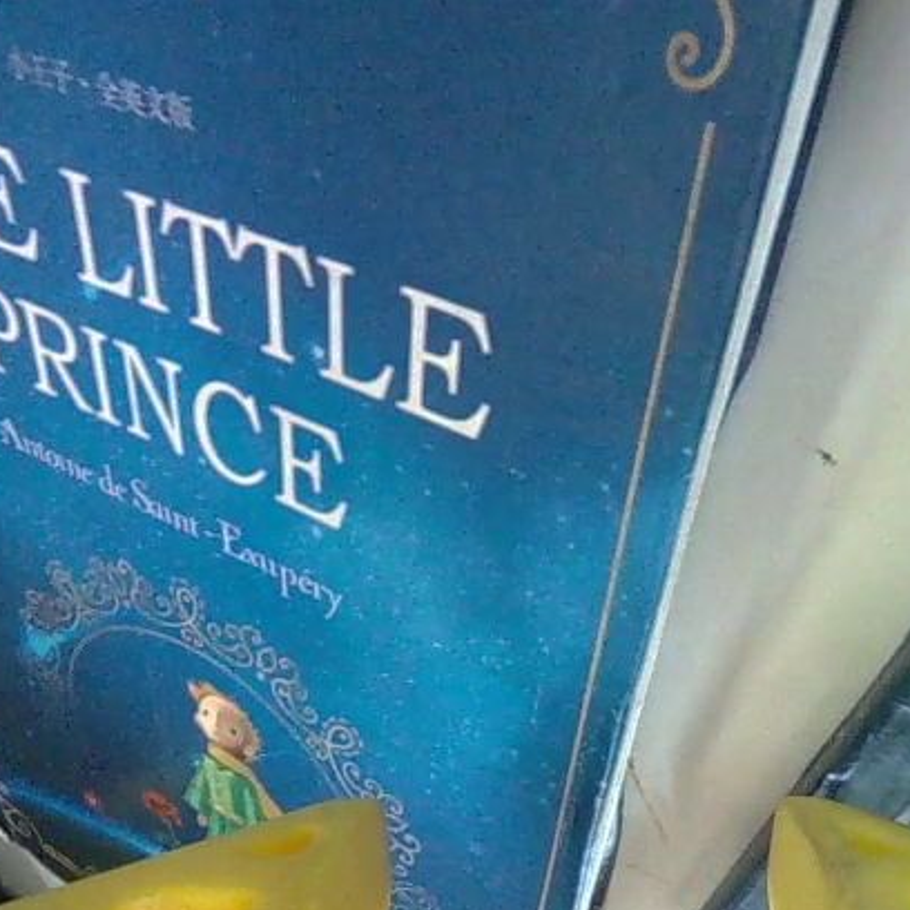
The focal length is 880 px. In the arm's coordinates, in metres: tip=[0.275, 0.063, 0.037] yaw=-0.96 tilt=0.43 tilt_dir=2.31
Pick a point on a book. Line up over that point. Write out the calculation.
Book: pixel (302, 331)
Going straight down, the gripper lands at: (627, 762)
Error right in the picture ≈ -0.039 m
Error up in the picture ≈ 0.048 m
Picture right, in the arm's axes = (cos(yaw), sin(yaw)) = (cos(-0.96), sin(-0.96)) = (0.574, -0.819)
Picture up, in the arm's axes = (-sin(yaw), cos(yaw)) = (0.819, 0.574)
Move = error right * picture right + error up * picture up = -0.039 * (0.574, -0.819) + 0.048 * (0.819, 0.574) = (0.017, 0.059) m
New position = tip + move = (0.275, 0.063) + (0.017, 0.059) = (0.292, 0.122) m
Distance to move = sqrt(0.017^2 + 0.059^2) = 0.061 m
Lined up before the move (within 0.02 m)? 0.061 >= 0.02, so no
